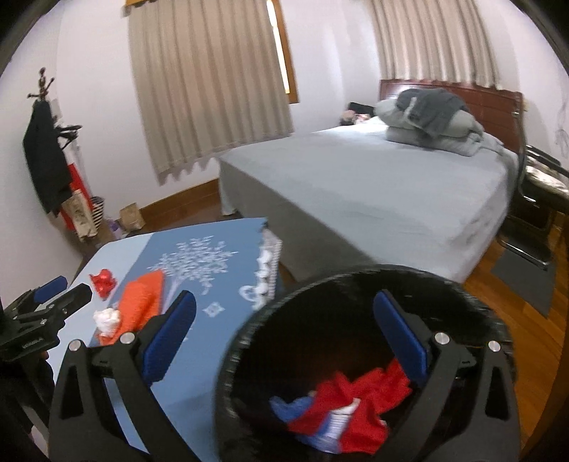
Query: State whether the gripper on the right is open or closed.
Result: The gripper on the right is open.
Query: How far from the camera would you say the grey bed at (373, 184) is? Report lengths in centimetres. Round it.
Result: 67 centimetres
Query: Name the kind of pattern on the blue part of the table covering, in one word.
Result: Snowflakes
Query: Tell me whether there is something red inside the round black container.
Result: Yes, there is.
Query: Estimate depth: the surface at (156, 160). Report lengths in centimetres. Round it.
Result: 173 centimetres
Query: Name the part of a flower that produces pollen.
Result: The anther
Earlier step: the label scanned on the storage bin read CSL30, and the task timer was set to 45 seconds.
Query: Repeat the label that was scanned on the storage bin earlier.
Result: The label scanned on the storage bin was CSL30.
